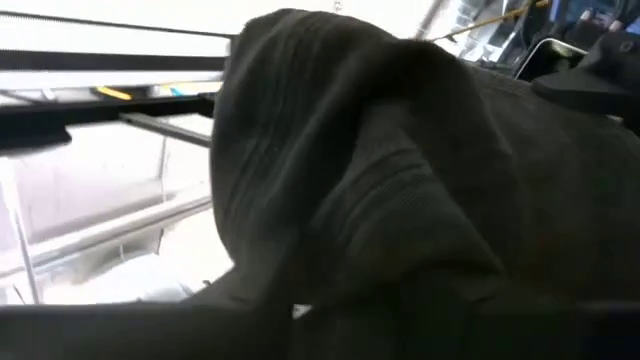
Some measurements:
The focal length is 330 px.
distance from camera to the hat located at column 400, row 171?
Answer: About 9.1 cm.
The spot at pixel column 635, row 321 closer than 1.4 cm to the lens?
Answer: nope
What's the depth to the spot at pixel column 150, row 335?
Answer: The depth is 3.5 cm.
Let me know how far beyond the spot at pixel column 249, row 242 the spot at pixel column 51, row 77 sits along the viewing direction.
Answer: About 78.3 cm further away.
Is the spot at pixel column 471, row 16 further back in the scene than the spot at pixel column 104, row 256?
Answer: yep
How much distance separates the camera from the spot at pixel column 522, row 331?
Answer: Approximately 5.0 cm.
